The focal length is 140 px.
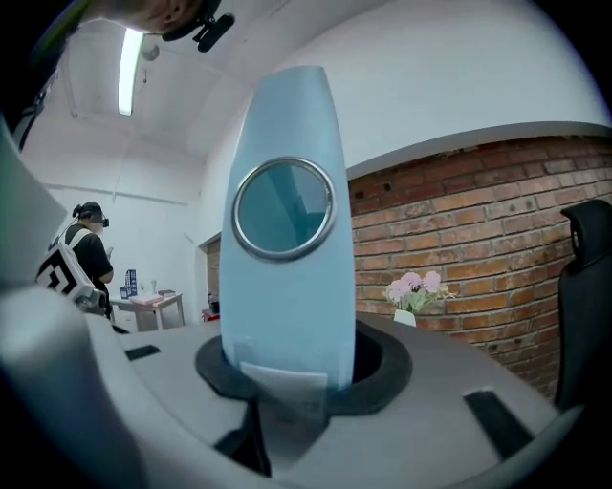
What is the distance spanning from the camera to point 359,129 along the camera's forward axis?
439 mm

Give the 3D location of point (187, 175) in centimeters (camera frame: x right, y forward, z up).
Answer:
(-207.6, 197.4, 113.4)

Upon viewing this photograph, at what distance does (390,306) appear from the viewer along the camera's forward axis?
46.6 cm

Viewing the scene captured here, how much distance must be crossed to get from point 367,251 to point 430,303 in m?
0.298

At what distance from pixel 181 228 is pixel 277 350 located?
2.682m

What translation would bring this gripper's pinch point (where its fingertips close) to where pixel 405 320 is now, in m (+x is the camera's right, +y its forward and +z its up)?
(0.276, 0.211, -0.166)

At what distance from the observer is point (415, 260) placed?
43.0 cm

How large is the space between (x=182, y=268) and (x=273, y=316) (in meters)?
2.600

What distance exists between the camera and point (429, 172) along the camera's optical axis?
15.74 inches

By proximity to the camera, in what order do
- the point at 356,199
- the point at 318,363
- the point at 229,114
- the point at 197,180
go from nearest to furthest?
the point at 318,363, the point at 356,199, the point at 229,114, the point at 197,180

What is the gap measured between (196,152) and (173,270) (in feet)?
6.750

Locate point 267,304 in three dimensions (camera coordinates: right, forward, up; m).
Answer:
(-0.017, 0.057, -0.027)

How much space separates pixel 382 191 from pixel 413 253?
264 mm

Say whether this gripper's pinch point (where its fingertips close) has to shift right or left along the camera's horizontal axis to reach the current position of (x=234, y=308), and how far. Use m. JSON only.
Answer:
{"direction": "left", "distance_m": 0.025}

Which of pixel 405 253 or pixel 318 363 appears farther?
pixel 405 253

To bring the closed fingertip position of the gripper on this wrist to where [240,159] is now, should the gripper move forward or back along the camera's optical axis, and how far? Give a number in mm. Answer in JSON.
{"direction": "back", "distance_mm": 37}

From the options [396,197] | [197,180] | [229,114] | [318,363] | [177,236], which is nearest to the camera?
[318,363]

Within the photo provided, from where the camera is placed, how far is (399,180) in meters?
0.474

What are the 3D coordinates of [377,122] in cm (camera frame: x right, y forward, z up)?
(24.7, 39.5, 41.4)

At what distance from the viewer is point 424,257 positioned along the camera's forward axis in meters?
0.412

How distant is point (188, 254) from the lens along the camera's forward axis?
189.8 centimetres

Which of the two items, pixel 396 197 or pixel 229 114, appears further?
pixel 229 114

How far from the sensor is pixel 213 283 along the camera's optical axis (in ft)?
5.679

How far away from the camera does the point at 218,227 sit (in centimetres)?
127.5

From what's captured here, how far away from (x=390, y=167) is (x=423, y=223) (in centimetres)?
25.1

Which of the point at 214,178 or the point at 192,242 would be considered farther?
the point at 192,242

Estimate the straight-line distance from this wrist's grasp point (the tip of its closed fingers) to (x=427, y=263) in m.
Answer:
0.511
